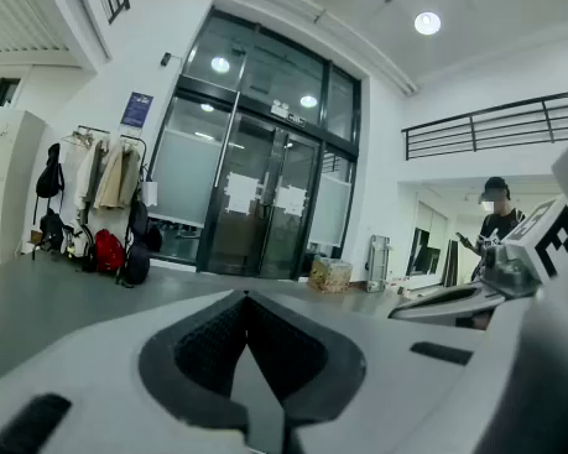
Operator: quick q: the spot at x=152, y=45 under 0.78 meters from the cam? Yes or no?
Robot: No
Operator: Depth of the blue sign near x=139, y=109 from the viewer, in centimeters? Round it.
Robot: In camera coordinates, the blue sign near x=139, y=109 has a depth of 153 centimeters.
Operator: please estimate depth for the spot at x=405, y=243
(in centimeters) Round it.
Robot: The distance between the lens and the spot at x=405, y=243 is 452 centimeters.
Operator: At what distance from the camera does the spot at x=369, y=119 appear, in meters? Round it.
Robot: Looking through the camera, the spot at x=369, y=119 is about 3.53 meters away.
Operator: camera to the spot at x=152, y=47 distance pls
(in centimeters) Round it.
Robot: The distance between the lens and the spot at x=152, y=47 is 138 centimeters.
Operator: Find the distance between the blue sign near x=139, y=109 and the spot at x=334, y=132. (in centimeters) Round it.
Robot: In the real scene, the blue sign near x=139, y=109 and the spot at x=334, y=132 are separated by 349 centimeters, point to point.
